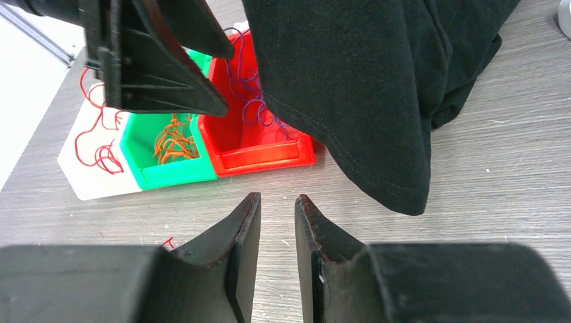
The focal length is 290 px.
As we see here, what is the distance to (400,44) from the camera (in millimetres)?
104

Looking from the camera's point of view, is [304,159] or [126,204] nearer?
[304,159]

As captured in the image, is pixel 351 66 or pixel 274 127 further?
pixel 274 127

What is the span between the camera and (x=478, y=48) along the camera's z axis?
0.23 metres

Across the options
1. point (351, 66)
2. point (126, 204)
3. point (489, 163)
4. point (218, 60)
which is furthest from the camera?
point (126, 204)

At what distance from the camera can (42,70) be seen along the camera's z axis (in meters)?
0.78

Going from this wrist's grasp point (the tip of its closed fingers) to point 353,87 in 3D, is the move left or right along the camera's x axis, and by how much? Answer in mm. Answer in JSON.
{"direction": "right", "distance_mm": 33}

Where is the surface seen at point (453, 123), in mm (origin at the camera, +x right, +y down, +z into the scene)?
(173, -42, 292)

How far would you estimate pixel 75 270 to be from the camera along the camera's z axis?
0.03 metres

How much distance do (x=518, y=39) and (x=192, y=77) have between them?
13.29 inches

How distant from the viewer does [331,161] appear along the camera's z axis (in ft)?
1.07

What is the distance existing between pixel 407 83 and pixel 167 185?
329 millimetres

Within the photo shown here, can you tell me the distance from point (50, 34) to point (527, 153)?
1048 millimetres

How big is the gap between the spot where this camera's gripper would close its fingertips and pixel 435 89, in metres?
0.10

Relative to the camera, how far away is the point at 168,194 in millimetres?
402

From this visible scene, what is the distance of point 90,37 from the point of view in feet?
0.59

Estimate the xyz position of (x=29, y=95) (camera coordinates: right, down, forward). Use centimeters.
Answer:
(-65.3, -18.2, 74.5)

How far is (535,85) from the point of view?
27.7 centimetres

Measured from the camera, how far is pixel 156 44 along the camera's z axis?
0.585ft

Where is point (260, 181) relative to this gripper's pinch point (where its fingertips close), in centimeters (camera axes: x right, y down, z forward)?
(-2.3, 0.1, 20.2)

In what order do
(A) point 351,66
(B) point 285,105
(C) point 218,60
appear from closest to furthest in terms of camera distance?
(A) point 351,66 < (B) point 285,105 < (C) point 218,60

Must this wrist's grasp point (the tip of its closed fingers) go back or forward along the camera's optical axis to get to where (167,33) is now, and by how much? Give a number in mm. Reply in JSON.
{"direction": "forward", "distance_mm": 27}

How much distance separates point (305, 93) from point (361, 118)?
0.03m

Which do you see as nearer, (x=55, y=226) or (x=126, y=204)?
(x=126, y=204)

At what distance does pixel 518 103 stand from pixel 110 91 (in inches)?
13.76

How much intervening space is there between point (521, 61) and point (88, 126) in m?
0.56

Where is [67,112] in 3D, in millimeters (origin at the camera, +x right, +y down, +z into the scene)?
(-476, -117, 640)
